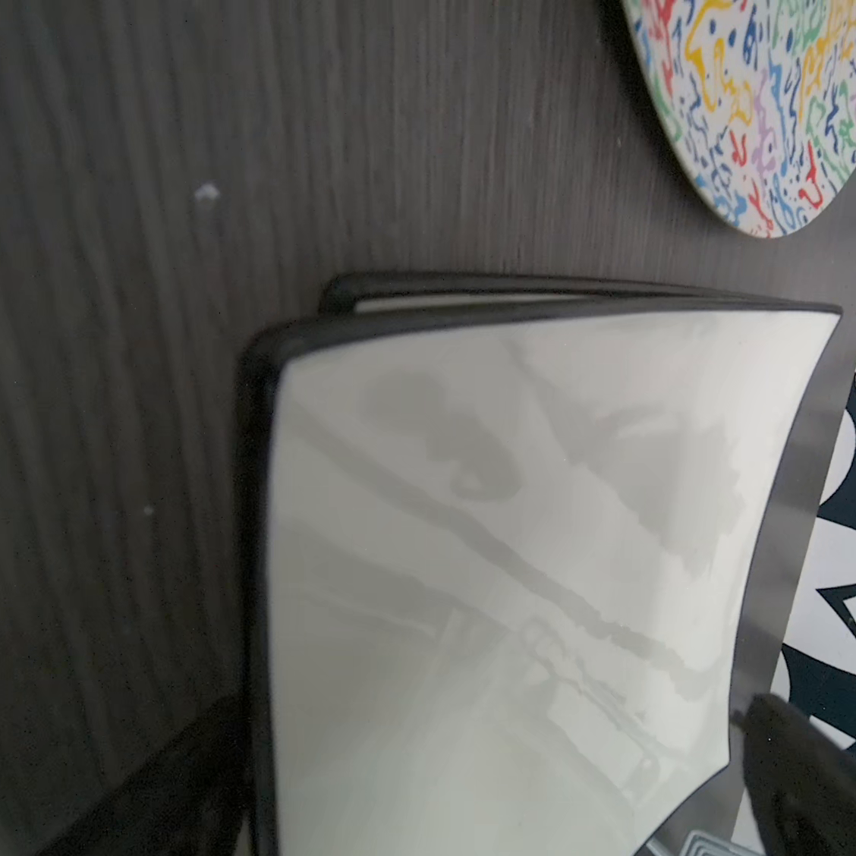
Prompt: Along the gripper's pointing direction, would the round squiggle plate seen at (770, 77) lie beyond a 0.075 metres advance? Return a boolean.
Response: true

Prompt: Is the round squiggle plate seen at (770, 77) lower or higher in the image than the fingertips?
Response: higher

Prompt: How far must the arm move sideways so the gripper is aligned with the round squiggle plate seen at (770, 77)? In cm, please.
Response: right 9.7 centimetres

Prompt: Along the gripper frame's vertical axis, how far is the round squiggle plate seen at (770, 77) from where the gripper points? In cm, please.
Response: up 11.2 centimetres

